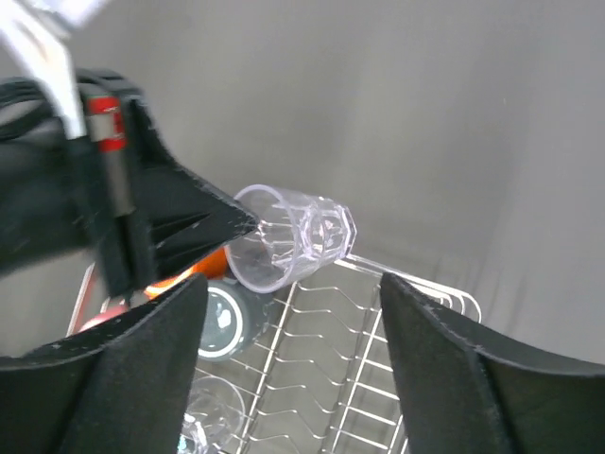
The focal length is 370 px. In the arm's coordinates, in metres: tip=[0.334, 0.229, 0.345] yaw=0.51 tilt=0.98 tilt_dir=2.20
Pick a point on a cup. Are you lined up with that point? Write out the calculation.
Cup: pixel (305, 232)
Where the gripper would land, going straight down: (339, 271)
Gap right in the picture ≈ -0.007 m
Gap up in the picture ≈ 0.027 m
Picture right, in the arm's axes = (cos(yaw), sin(yaw)) = (cos(0.51), sin(0.51)) = (0.873, 0.488)
Picture up, in the arm's axes = (-sin(yaw), cos(yaw)) = (-0.488, 0.873)
Move = gap right × picture right + gap up × picture up = -0.007 × (0.873, 0.488) + 0.027 × (-0.488, 0.873) = (-0.019, 0.020) m
New position = tip + move = (0.334, 0.229) + (-0.019, 0.020) = (0.315, 0.249) m
Distance to move = √((-0.019)² + 0.020²) = 0.028 m
Lined up (within 0.02 m)? 0.028 ≥ 0.02, so no
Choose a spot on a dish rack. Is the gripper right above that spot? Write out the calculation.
Dish rack: pixel (314, 380)
Where the gripper would land, going straight down: (339, 271)
Gap right in the picture ≈ -0.034 m
Gap up in the picture ≈ -0.138 m
Picture right, in the arm's axes = (cos(yaw), sin(yaw)) = (cos(0.51), sin(0.51)) = (0.873, 0.488)
Picture up, in the arm's axes = (-sin(yaw), cos(yaw)) = (-0.488, 0.873)
Move = gap right × picture right + gap up × picture up = -0.034 × (0.873, 0.488) + (-0.138) × (-0.488, 0.873) = (0.038, -0.137) m
New position = tip + move = (0.334, 0.229) + (0.038, -0.137) = (0.372, 0.092) m
Distance to move = √(0.038² + (-0.137)²) = 0.142 m
Lined up (within 0.02 m)? 0.142 ≥ 0.02, so no
